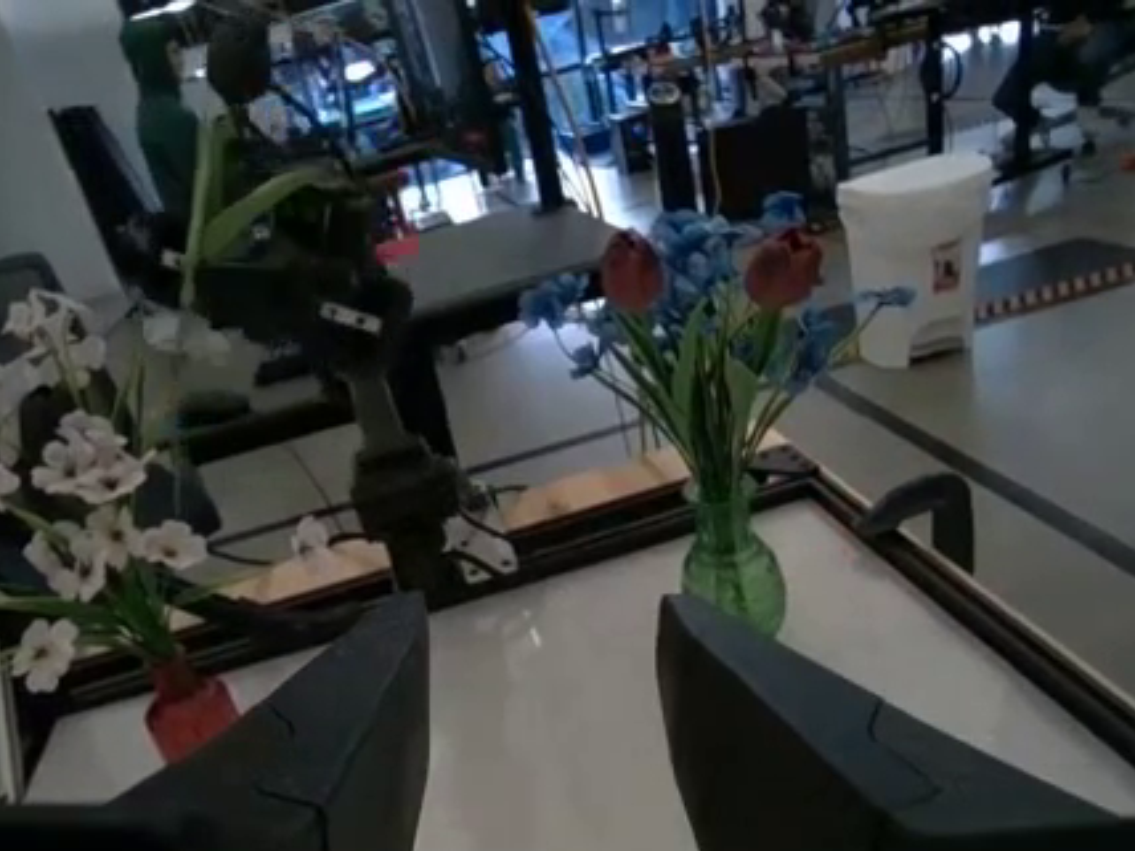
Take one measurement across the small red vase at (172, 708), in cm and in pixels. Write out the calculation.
True size ≈ 5.8 cm
Opposite edges: (147, 726), (217, 679)
Apparent size = √((217 − 147)² + (726 − 679)²) = 84 px
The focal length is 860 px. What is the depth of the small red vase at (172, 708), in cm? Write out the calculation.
Depth = focal length × true size ÷ apparent size = 860 × 5.8 ÷ 84 = 59.4 cm
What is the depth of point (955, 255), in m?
2.85
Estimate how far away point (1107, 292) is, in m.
3.14
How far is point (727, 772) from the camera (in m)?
0.08
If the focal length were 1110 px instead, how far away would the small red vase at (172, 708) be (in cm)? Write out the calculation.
Depth = focal length × true size ÷ apparent size = 1110 × 5.8 ÷ 84 = 76.6 cm
